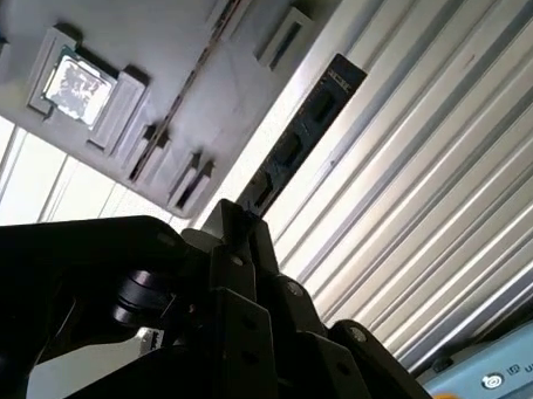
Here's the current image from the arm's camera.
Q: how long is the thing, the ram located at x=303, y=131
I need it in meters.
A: 0.054 meters
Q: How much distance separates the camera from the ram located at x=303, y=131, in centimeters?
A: 13.8 centimeters
